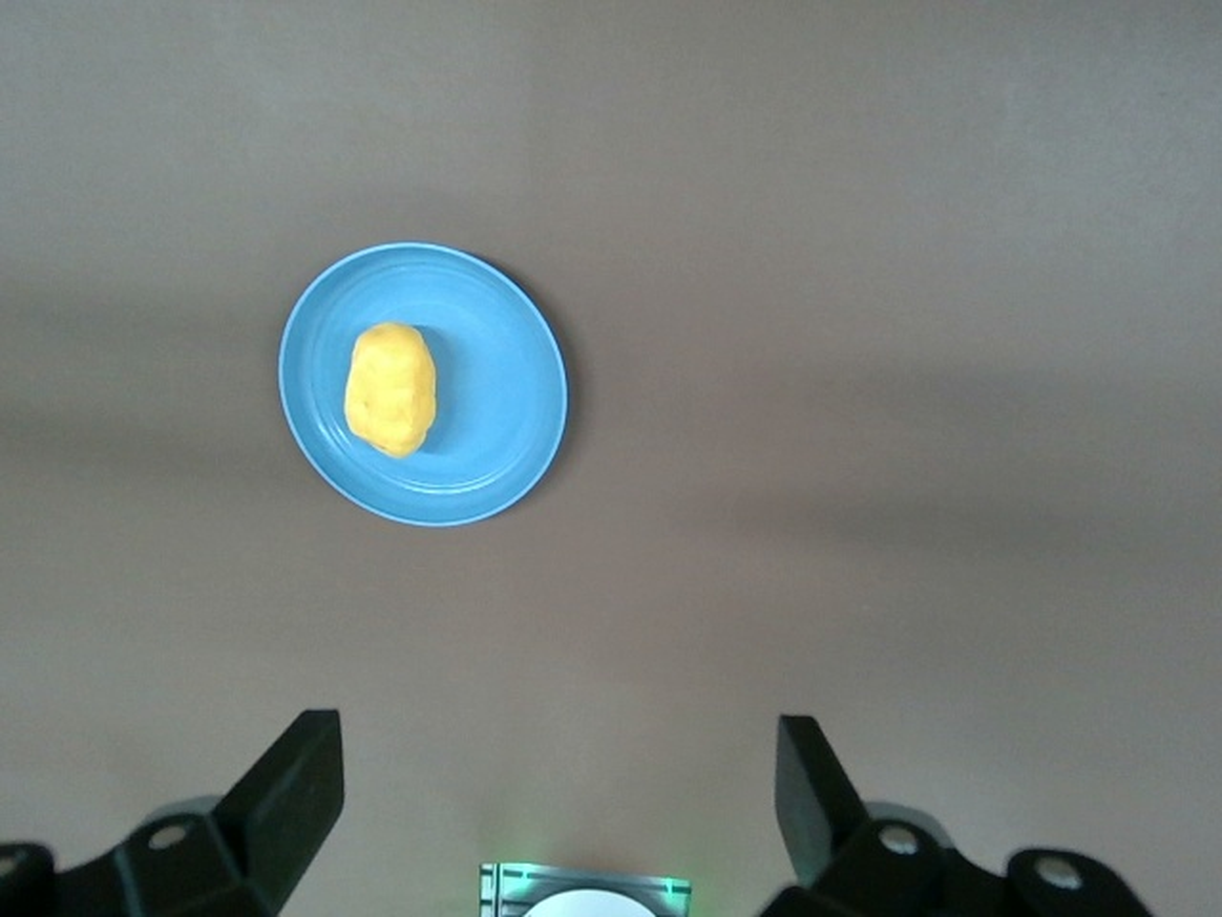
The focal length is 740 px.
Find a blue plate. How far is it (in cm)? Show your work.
Position in the image: (489, 447)
Edges: (279, 383), (566, 383)
Apparent size = 566 - 279 = 287 px
True size: about 19.9 cm
Distance = focal length * true size / apparent size = 740 * 19.9 / 287 = 51.3 cm
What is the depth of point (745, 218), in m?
0.477
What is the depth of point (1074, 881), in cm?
9.3
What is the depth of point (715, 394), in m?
0.517
